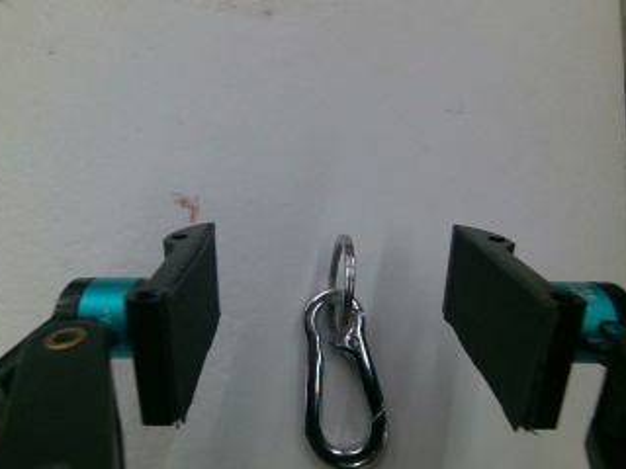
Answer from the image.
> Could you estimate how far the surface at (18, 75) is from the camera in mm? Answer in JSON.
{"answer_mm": 159}
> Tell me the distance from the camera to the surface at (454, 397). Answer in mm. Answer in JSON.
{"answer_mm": 125}
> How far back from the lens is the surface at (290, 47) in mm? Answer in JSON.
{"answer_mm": 169}
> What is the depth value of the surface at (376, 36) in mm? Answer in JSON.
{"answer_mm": 172}
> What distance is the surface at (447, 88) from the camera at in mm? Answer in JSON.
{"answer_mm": 164}
